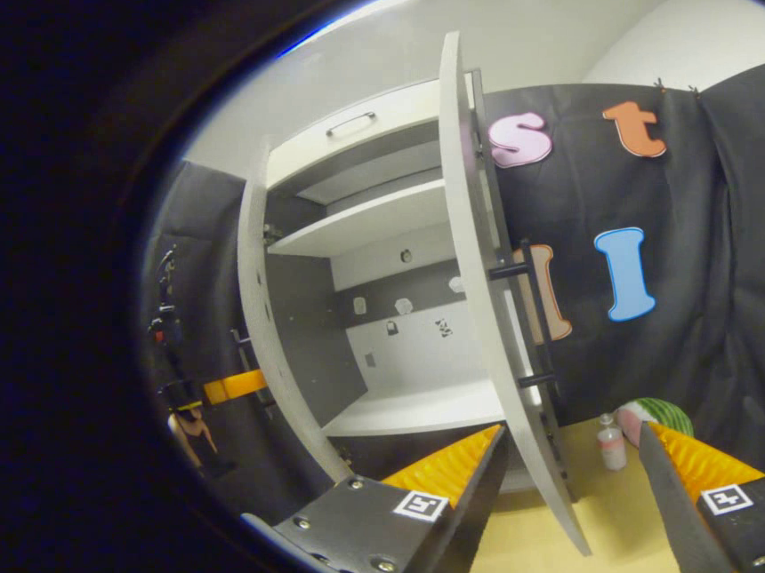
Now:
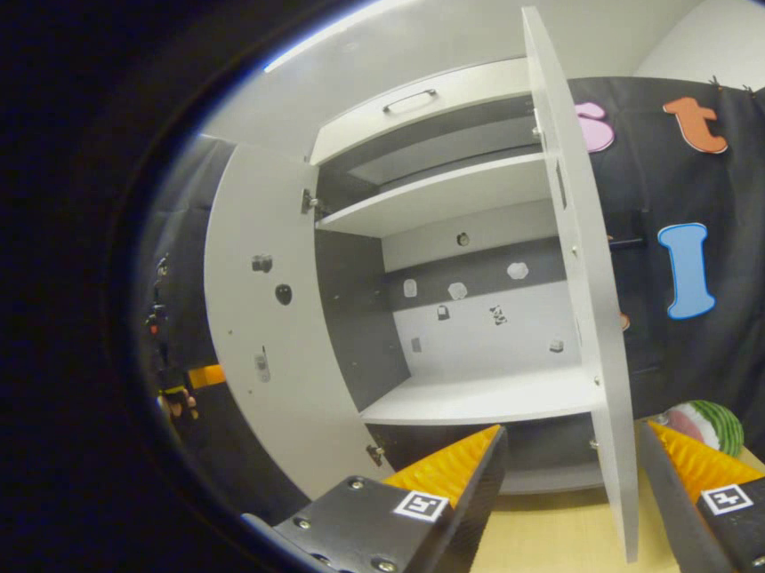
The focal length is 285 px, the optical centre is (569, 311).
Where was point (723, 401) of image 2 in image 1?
[670, 397]
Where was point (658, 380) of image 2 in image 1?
[604, 381]
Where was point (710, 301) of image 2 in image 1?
[650, 302]
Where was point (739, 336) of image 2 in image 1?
[683, 334]
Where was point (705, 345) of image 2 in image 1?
[649, 344]
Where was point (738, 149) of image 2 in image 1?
[678, 151]
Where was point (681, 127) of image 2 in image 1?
[620, 133]
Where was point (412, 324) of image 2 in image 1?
[364, 340]
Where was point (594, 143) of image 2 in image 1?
[531, 154]
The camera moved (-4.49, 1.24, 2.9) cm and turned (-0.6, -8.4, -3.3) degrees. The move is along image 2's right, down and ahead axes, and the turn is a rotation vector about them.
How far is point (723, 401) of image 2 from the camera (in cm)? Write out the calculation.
Same point in image 1: (670, 397)
Lens distortion: too large to triangulate
Depth ≈ 83.0 cm
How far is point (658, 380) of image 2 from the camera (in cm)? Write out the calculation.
Same point in image 1: (604, 381)
Lens distortion: too large to triangulate
Depth ≈ 81.9 cm
